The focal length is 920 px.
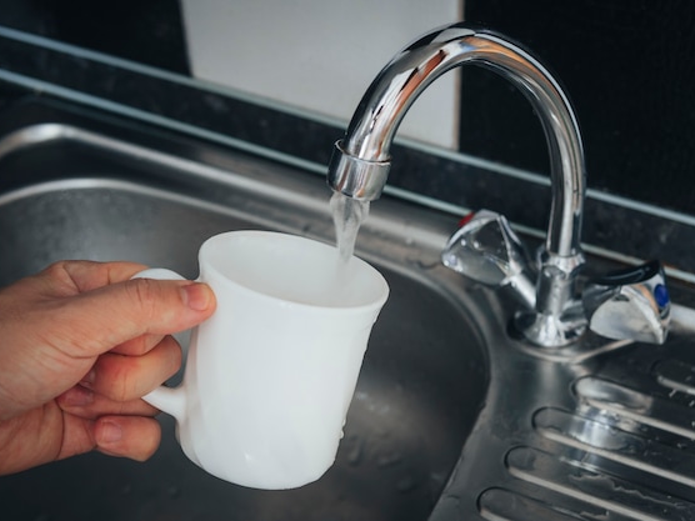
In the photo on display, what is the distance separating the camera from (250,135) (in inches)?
35.1

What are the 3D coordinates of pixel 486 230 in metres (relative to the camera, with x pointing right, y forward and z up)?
(0.10, 0.66, 0.02)

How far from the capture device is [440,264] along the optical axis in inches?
30.2

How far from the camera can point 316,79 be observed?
0.82 m

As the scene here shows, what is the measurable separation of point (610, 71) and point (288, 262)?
0.32 meters

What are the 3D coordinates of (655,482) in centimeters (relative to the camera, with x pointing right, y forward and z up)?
(20, 59, -14)

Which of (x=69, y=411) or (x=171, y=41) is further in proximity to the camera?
(x=171, y=41)

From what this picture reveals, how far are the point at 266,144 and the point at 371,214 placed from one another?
0.14m

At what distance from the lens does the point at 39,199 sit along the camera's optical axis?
34.2 inches

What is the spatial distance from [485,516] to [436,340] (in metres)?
0.22

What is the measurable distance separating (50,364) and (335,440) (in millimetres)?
181

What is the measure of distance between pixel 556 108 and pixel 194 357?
262mm

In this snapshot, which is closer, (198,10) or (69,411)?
(69,411)

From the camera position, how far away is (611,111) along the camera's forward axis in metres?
0.70

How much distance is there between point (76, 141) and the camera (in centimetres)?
92

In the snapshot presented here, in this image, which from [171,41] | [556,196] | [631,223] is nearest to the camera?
[556,196]

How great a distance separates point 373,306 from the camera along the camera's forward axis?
1.53ft

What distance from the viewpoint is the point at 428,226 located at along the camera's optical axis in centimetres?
80

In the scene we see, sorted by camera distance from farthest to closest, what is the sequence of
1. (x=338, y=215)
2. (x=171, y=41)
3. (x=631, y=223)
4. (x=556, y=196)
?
(x=171, y=41), (x=631, y=223), (x=556, y=196), (x=338, y=215)

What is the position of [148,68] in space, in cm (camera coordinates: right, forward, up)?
(-20, 92, 19)

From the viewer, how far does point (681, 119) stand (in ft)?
2.21

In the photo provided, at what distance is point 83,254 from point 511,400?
0.46 metres

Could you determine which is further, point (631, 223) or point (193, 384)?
point (631, 223)
